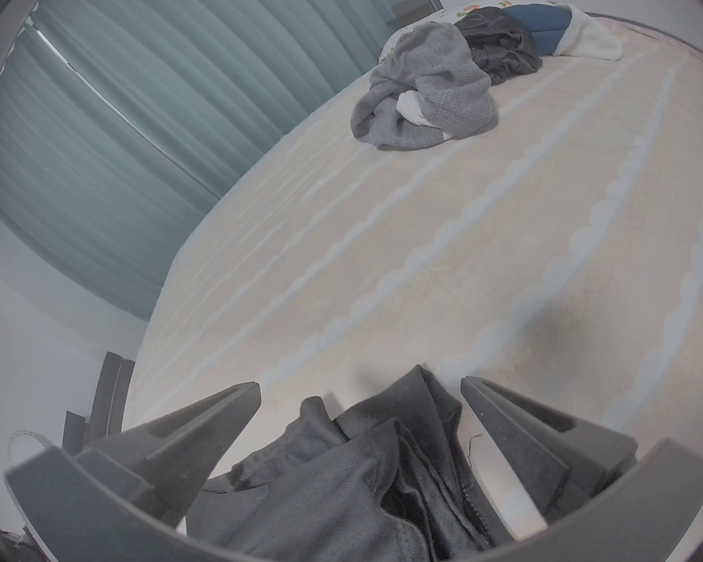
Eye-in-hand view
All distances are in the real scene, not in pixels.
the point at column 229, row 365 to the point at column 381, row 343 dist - 20 cm.
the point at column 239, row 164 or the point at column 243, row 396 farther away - The point at column 239, row 164.
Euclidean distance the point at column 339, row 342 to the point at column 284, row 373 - 6 cm.
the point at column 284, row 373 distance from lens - 18 cm.
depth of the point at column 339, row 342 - 16 cm.
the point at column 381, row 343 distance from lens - 14 cm.
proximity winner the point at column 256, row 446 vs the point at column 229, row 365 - The point at column 256, row 446.
